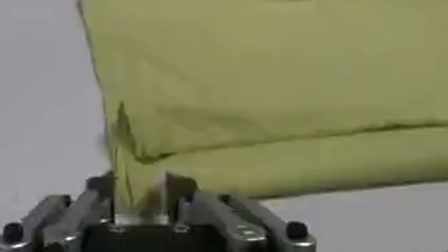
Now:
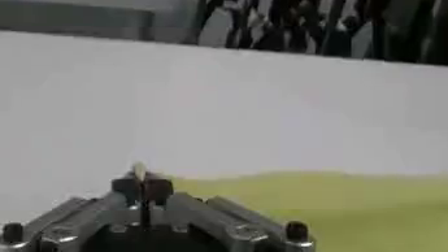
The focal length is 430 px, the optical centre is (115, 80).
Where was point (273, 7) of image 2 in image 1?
out of view
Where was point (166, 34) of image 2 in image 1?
out of view
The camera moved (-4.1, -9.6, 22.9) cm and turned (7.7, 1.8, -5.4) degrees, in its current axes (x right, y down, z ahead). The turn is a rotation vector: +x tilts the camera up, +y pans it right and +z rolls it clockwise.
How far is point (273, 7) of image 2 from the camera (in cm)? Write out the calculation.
In image 1: out of view, so can't triangulate
Estimated depth ≈ 102.1 cm
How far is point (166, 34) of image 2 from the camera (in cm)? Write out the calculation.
In image 1: out of view, so can't triangulate
Estimated depth ≈ 103.7 cm
